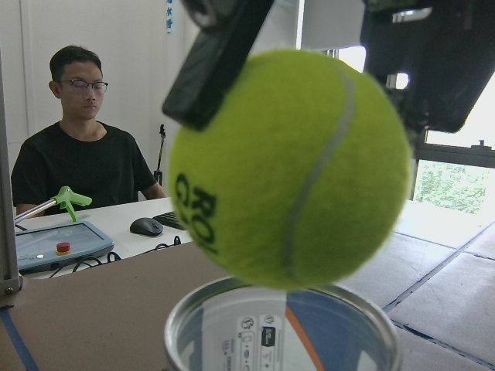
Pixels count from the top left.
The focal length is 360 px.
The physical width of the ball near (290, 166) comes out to 64 millimeters.
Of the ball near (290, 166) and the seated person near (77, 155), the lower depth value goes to the ball.
